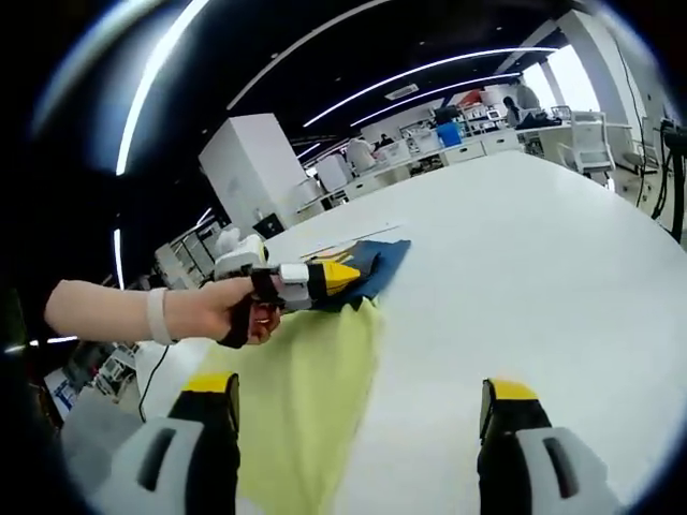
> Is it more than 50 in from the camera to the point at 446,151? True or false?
true
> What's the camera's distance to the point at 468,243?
about 27.4 cm
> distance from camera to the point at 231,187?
about 281.9 cm
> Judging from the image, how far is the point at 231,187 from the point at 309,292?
about 339.2 cm
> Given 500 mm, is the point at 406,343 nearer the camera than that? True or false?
true
